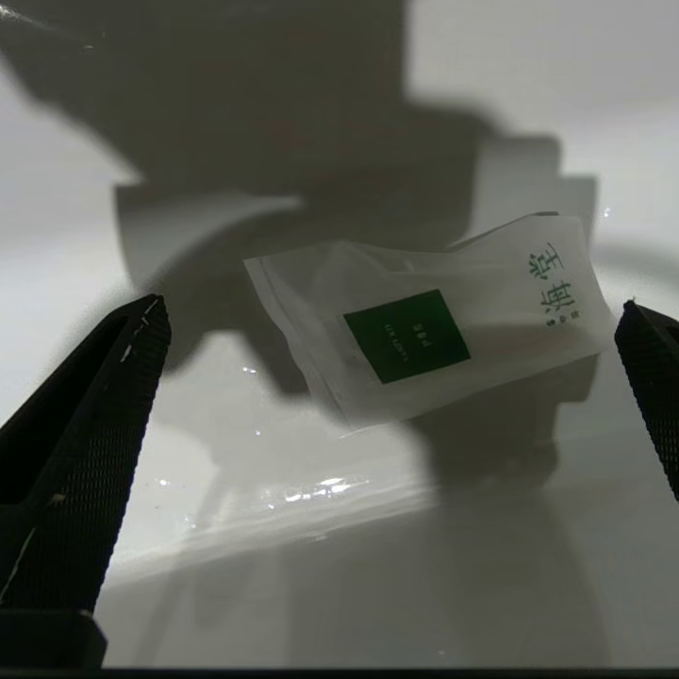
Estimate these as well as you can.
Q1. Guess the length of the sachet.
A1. 8.9 centimeters

